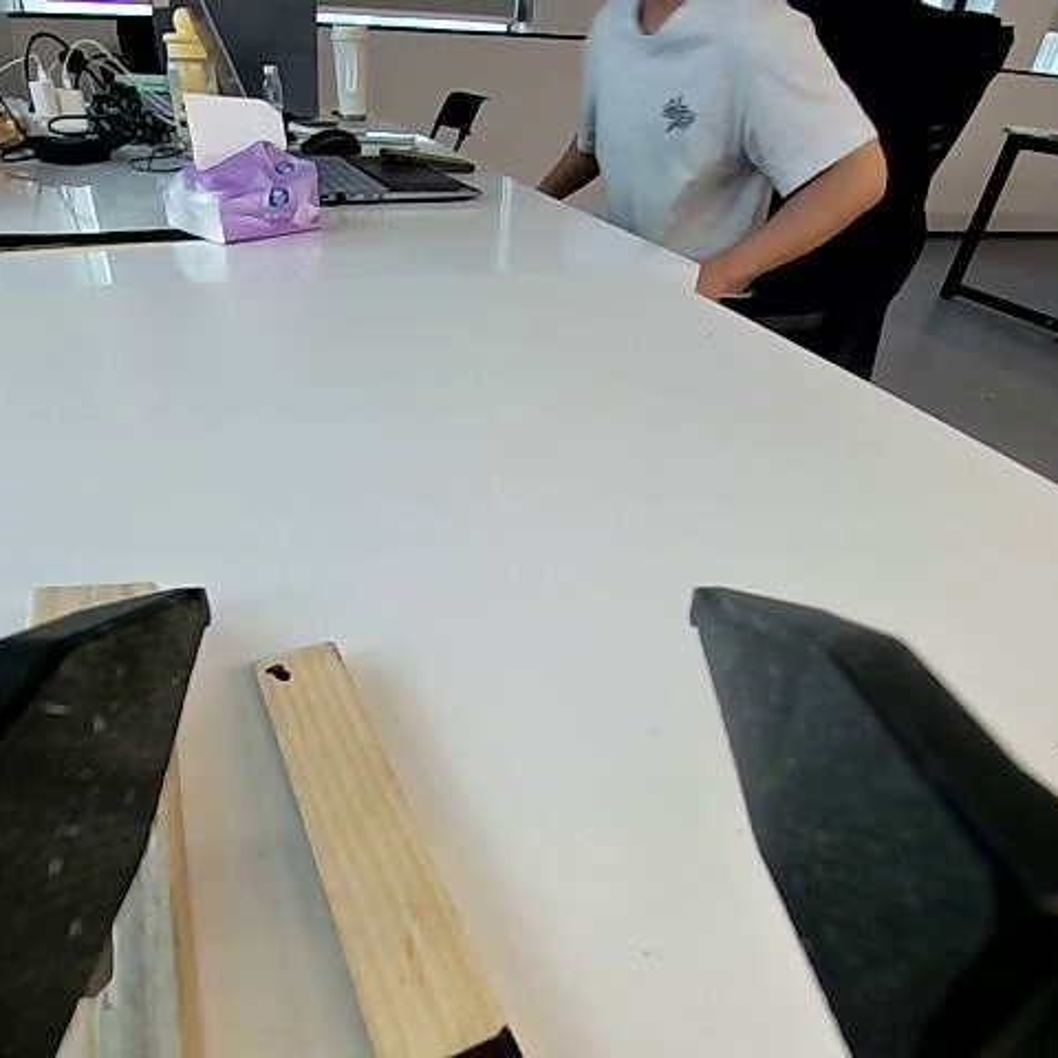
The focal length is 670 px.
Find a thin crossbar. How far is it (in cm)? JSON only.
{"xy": [366, 860], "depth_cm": 14.5}
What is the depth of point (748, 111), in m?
0.846
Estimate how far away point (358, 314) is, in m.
0.465
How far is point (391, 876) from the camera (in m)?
0.142
